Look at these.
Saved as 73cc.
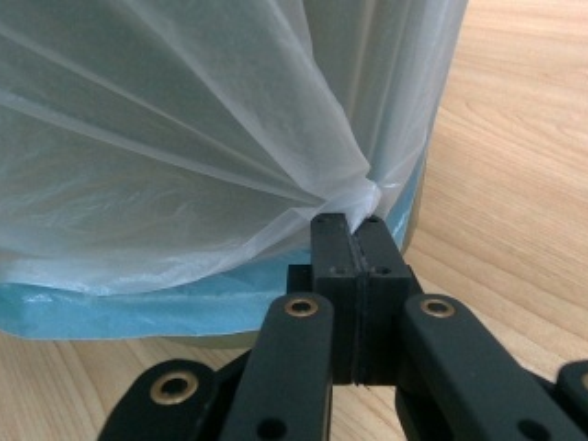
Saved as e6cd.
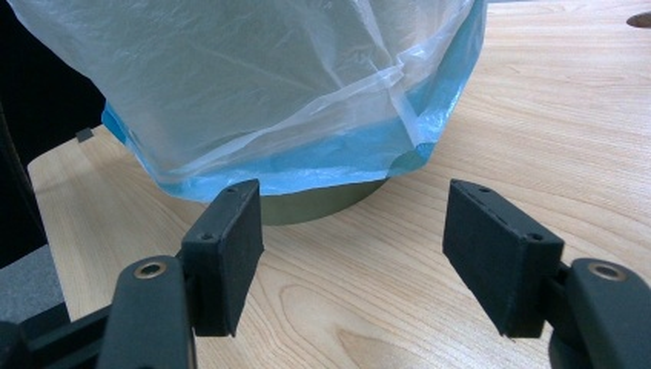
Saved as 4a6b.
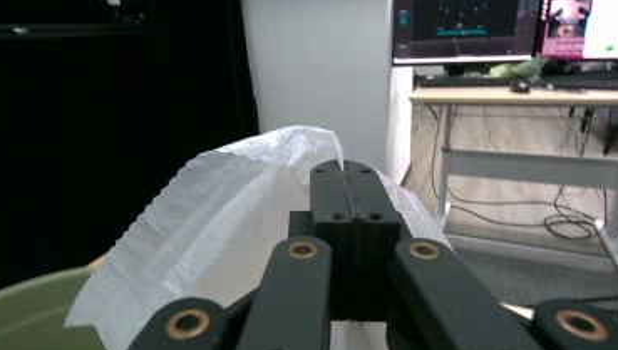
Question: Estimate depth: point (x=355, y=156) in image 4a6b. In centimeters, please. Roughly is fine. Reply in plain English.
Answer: 188 centimeters.

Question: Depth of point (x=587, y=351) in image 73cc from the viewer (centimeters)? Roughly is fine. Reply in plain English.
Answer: Close to 13 centimeters.

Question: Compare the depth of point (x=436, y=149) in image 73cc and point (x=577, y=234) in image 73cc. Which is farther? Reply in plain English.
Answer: It would be point (x=436, y=149) in image 73cc.

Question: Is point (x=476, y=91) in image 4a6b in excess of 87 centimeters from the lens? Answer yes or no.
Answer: Yes.

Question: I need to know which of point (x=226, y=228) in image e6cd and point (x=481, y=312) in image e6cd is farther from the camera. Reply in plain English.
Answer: Point (x=481, y=312) in image e6cd is further away.

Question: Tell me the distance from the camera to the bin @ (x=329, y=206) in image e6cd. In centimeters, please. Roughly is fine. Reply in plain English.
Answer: Roughly 22 centimeters from the viewpoint.

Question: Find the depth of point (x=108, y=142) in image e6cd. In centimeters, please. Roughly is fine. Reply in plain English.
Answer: 44 centimeters.

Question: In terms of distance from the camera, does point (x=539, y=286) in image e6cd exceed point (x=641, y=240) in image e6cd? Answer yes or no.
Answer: No.

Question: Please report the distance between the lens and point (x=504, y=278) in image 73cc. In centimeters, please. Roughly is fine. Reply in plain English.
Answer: About 15 centimeters from the camera.

